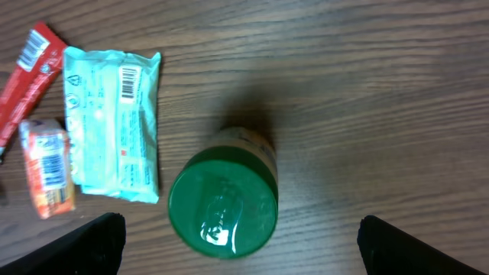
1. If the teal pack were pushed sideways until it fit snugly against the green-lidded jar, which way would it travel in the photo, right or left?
right
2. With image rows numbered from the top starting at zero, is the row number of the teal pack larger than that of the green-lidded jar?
no
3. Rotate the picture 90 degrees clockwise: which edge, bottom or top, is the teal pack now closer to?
top
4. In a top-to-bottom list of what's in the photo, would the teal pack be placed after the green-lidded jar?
no
